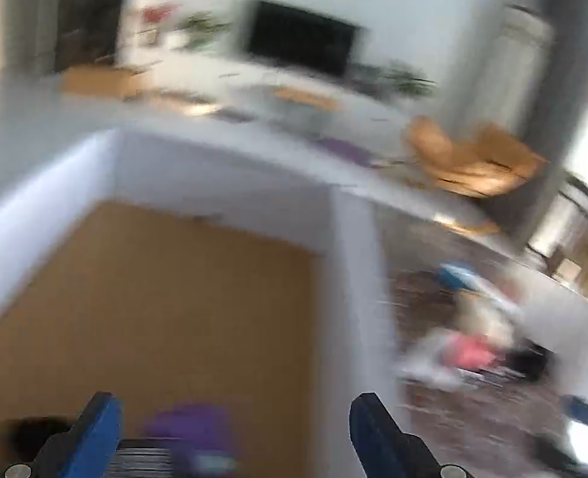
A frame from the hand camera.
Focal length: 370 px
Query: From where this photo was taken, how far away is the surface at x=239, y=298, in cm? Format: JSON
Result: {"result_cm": 36.6}
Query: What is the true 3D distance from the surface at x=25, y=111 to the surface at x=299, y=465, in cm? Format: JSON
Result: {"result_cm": 288.5}
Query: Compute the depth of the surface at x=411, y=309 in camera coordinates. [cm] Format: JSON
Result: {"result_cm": 46.2}
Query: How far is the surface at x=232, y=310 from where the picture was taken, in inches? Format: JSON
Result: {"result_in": 13.7}
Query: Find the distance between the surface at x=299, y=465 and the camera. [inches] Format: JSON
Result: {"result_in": 9.3}
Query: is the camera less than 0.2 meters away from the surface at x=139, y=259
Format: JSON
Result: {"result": false}
